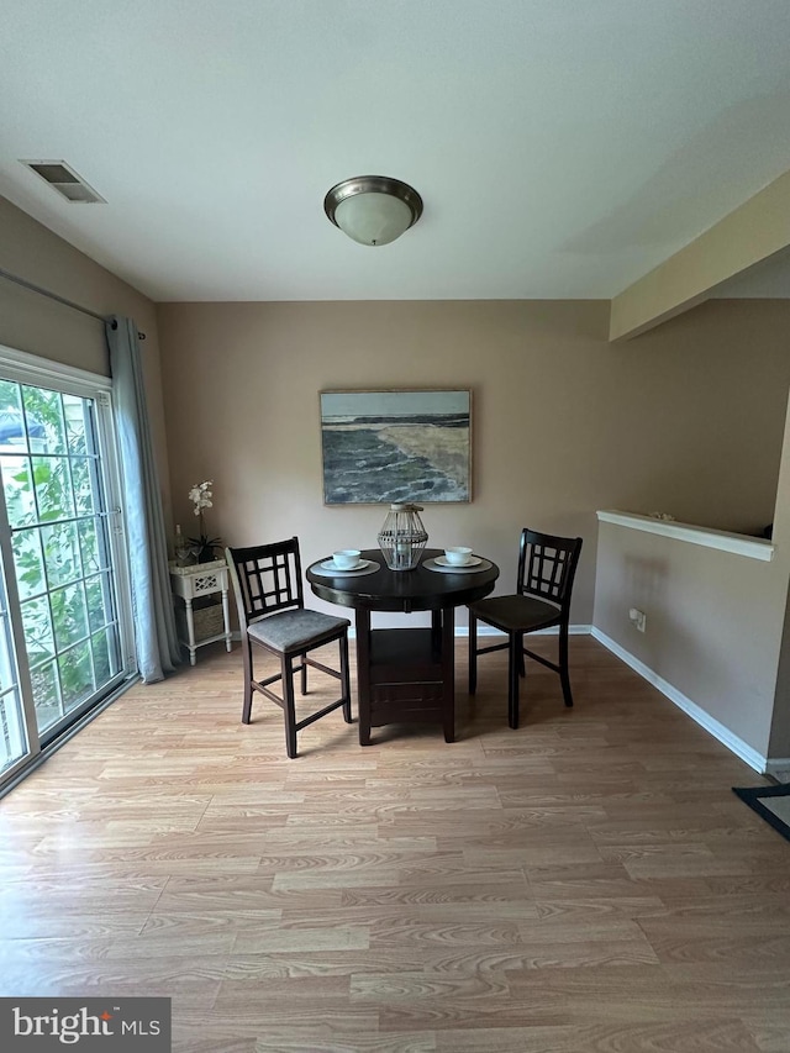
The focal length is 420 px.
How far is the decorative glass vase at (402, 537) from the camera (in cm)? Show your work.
Opposite edges: (402, 503), (402, 572)
True size ≈ 37.1 cm
Apparent size = 572 − 503 = 69 px
Depth = focal length × true size / apparent size = 420 × 37.1 / 69 = 225.8 cm
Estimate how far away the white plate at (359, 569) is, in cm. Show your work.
Opposite edges: (318, 568), (379, 566)
True size ≈ 32.2 cm
Apparent size = √((379 − 318)² + (568 − 566)²) = 61 px
Depth = focal length × true size / apparent size = 420 × 32.2 / 61 = 221.7 cm
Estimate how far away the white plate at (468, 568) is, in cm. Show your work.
Opposite edges: (422, 563), (492, 565)
True size ≈ 36.8 cm
Apparent size = √((492 − 422)² + (565 − 563)²) = 70 px
Depth = focal length × true size / apparent size = 420 × 36.8 / 70 = 220.8 cm
